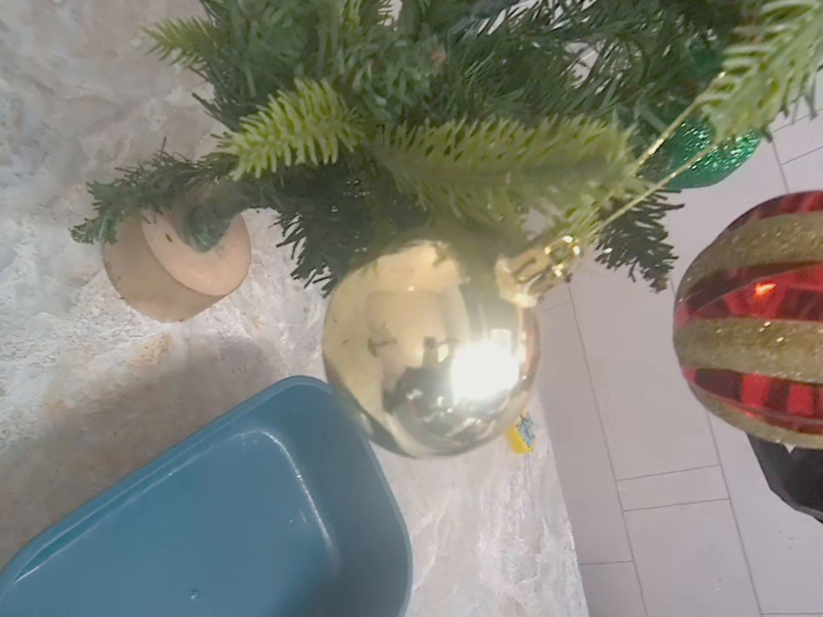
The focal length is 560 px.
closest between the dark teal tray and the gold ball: the gold ball
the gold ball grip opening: 5.2 cm
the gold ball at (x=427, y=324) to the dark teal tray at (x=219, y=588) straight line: 26.4 cm
